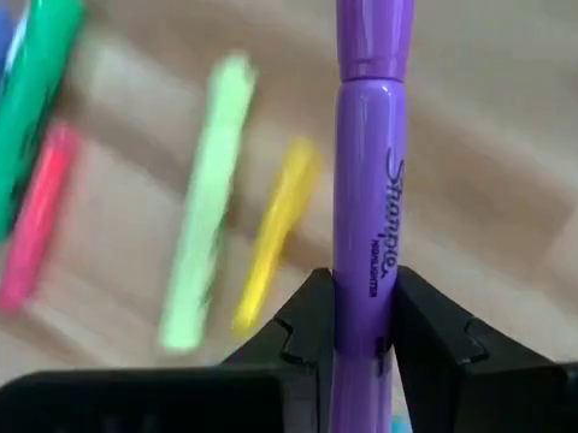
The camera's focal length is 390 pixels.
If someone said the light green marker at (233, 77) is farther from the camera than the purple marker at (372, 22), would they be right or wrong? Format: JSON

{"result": "right"}

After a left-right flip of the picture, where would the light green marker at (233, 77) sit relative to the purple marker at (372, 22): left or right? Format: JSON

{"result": "right"}

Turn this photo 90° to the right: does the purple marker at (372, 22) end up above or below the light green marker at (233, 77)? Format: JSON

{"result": "below"}

